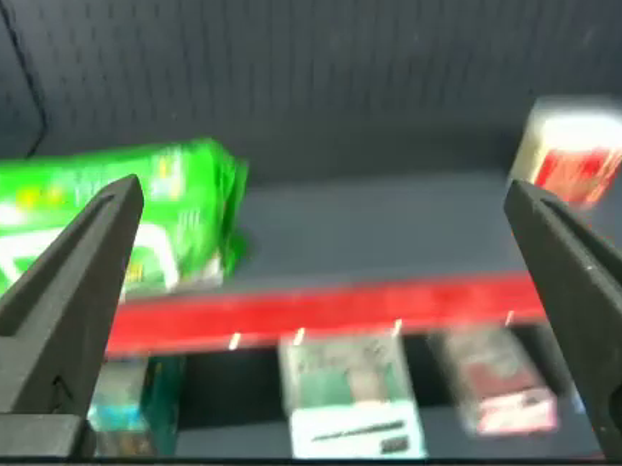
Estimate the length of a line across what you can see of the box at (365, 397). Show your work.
Real span ≈ 18.5 cm
Endpoints: (285, 402), (413, 395)
Span in pixels = √((413 - 285)² + (402 - 395)²) = 128 px
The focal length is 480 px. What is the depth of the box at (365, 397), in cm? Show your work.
Depth = focal length × real span / span in pixels = 480 × 18.5 / 128 = 69.4 cm
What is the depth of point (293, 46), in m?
0.577
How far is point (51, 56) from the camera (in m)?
0.571
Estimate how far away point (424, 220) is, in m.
0.440
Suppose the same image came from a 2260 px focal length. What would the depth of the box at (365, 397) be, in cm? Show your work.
Depth = focal length × real span / span in pixels = 2260 × 18.5 / 128 = 326.6 cm
